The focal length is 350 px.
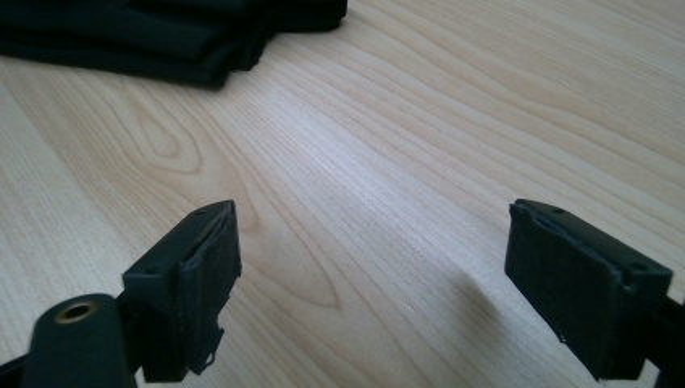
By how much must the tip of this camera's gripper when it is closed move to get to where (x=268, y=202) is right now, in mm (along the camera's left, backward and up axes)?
(36, -19, 3)

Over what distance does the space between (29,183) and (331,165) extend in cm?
11.9

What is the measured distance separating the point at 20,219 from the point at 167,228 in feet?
0.18

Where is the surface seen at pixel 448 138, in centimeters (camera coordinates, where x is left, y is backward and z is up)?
(-4.4, -14.6, 2.3)

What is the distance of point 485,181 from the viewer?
0.13 metres

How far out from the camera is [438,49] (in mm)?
175

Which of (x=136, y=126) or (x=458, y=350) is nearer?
(x=458, y=350)

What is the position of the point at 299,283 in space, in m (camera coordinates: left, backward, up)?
(0.014, -0.115, -0.029)

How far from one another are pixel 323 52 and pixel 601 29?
14.5 centimetres

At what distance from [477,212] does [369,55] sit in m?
0.10

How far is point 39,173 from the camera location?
14.0 centimetres

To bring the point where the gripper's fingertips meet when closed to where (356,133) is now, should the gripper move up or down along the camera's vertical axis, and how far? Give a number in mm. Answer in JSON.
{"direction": "up", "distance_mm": 32}

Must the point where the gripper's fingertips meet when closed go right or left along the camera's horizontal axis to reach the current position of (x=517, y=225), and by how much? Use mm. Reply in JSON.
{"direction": "right", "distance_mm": 35}

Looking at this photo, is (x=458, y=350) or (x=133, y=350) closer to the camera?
(x=133, y=350)

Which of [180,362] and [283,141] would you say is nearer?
[180,362]

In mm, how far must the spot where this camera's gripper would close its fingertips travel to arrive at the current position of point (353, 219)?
16

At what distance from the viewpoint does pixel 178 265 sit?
0.06 m

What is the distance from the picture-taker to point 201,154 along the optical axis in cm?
14.3

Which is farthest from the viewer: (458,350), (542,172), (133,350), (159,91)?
(159,91)

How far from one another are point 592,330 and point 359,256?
0.225 feet

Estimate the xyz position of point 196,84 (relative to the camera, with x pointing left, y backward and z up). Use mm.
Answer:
(69, -165, 51)

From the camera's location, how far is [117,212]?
0.426 feet

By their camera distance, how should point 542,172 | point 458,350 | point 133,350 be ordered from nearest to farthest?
point 133,350 < point 458,350 < point 542,172

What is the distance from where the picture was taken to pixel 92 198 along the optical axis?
0.13 metres

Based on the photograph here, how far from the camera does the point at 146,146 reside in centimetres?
14.6

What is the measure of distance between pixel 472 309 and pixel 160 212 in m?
0.11

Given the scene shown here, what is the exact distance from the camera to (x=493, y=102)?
6.13 inches
